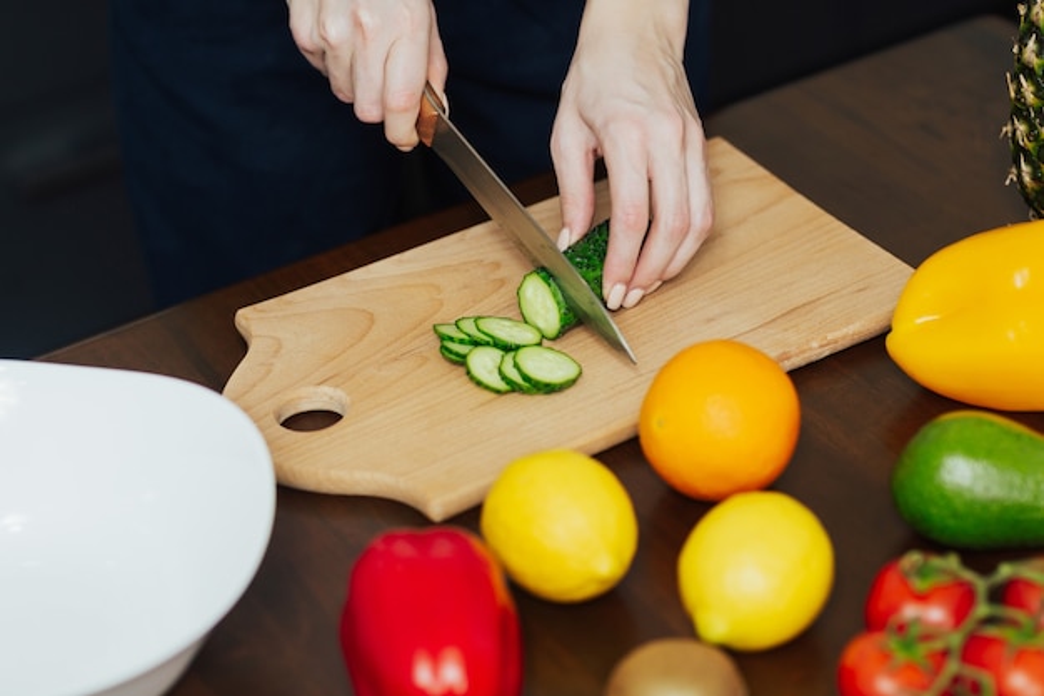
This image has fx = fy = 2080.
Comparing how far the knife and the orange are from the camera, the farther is the knife.
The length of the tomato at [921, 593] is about 0.047 m.
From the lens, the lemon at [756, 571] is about 0.925 m away.
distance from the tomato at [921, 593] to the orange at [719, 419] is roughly 0.141 m
